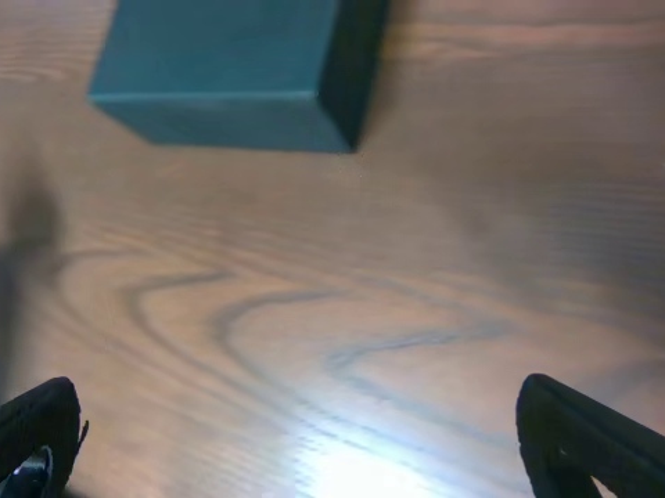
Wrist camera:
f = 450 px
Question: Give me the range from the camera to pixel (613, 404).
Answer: 244 millimeters

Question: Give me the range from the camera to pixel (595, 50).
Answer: 291 millimeters

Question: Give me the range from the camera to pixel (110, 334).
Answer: 368 millimeters

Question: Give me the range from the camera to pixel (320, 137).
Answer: 313 millimeters

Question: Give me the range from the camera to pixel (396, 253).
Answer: 302 millimeters

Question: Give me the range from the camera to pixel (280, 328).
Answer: 317 millimeters

